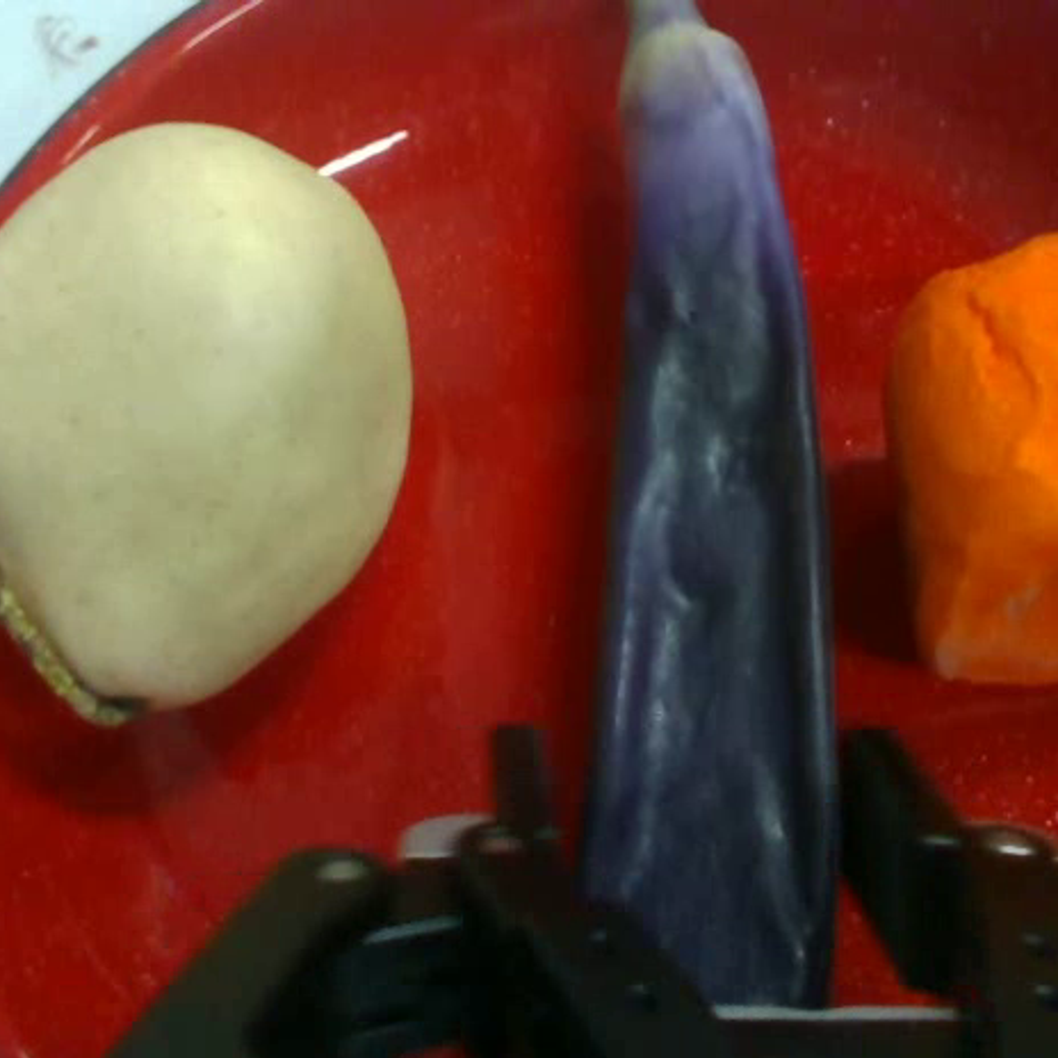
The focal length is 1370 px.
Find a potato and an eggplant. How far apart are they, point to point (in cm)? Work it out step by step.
Potato: pixel (174, 352), depth ≈ 19.3 cm
Eggplant: pixel (712, 796), depth ≈ 18.9 cm
Offset across the image ≈ 9.7 cm
Depth offset = 19.3 - 18.9 = 0.4 cm
Straight-line distance = sqrt(offset across the image^2 + depth offset^2) = sqrt(9.7^2 + 0.4^2) = 9.7 cm
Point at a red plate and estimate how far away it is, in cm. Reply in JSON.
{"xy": [53, 856], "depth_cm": 22.2}
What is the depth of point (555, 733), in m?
0.230
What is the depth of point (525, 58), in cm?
26.6
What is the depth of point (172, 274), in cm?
19.5
